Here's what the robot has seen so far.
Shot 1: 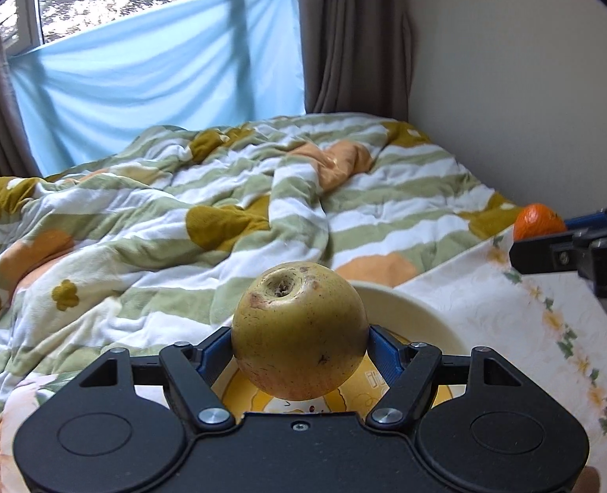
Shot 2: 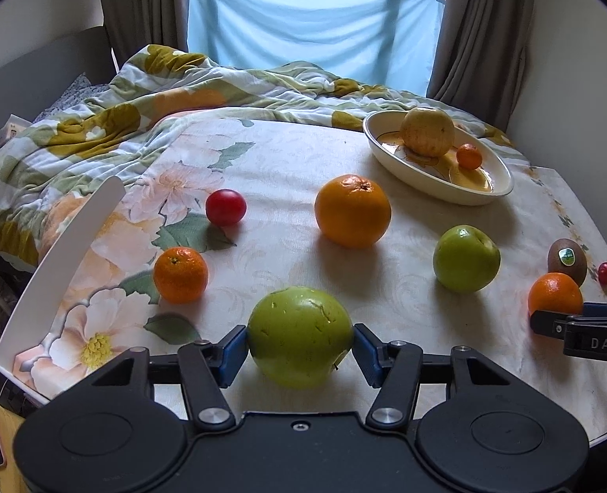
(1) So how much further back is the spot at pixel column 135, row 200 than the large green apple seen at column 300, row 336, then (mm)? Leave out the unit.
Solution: 121
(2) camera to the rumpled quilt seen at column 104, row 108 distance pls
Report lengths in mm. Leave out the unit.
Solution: 722
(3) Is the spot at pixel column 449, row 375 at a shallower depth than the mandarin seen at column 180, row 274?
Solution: Yes
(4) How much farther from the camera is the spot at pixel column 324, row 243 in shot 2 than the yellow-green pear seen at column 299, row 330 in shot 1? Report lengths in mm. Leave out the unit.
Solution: 110
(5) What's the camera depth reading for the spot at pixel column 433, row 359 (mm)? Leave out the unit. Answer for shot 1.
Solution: 86
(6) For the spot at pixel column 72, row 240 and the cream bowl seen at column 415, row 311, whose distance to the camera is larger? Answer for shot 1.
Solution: spot at pixel column 72, row 240
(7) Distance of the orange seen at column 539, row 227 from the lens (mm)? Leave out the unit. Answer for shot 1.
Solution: 102
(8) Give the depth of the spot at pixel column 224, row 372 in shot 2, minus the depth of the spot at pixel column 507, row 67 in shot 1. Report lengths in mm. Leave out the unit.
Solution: -467
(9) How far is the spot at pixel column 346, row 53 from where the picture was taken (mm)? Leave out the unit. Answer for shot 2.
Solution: 1224
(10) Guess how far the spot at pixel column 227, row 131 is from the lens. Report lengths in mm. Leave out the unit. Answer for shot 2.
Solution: 343
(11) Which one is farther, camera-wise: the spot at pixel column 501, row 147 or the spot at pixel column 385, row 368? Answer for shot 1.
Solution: spot at pixel column 501, row 147
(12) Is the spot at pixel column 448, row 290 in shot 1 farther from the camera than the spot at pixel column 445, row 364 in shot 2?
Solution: Yes
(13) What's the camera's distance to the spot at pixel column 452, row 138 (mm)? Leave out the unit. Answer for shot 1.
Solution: 908
